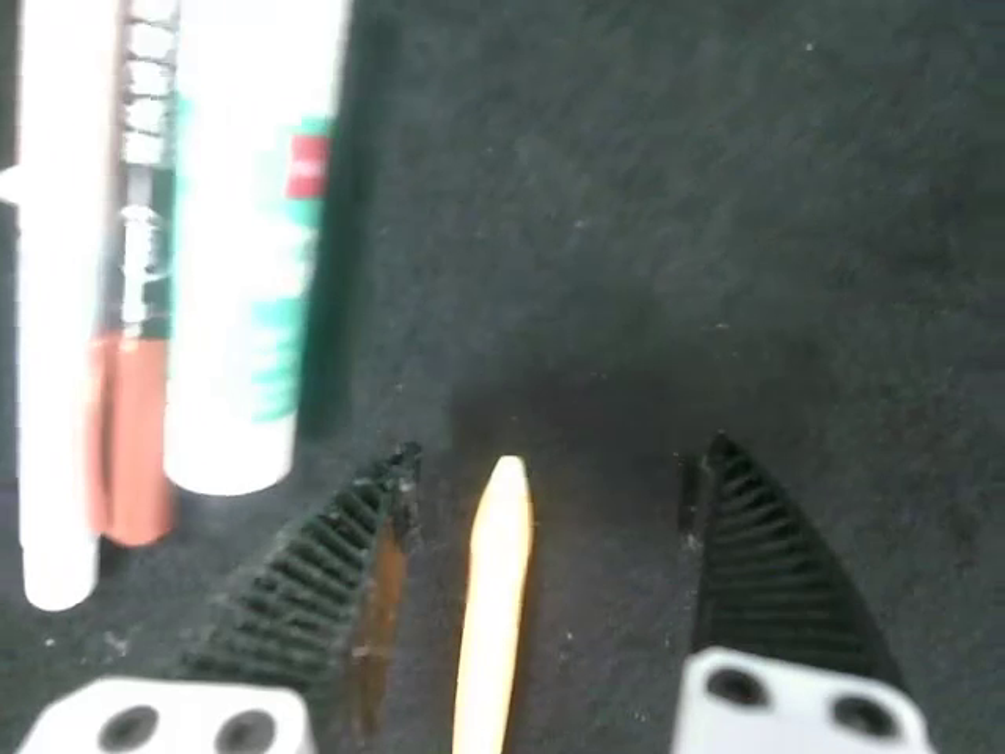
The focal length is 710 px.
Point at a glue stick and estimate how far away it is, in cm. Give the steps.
Pixel: (253, 253)
Edges: (172, 237), (314, 251)
Apparent size = √((314 − 172)² + (251 − 237)²) = 143 px
Physical size ≈ 2.0 cm
Depth = focal length × physical size ÷ apparent size = 710 × 2.0 ÷ 143 = 9.9 cm
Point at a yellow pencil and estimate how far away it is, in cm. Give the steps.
Pixel: (490, 597)
Edges: (465, 602), (521, 608)
Apparent size = √((521 − 465)² + (608 − 602)²) = 56 px
Physical size ≈ 1.1 cm
Depth = focal length × physical size ÷ apparent size = 710 × 1.1 ÷ 56 = 13.9 cm
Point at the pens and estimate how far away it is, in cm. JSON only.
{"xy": [87, 314], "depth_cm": 11.2}
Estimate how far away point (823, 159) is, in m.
0.117
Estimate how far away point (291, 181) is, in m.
0.100
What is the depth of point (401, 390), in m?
0.130
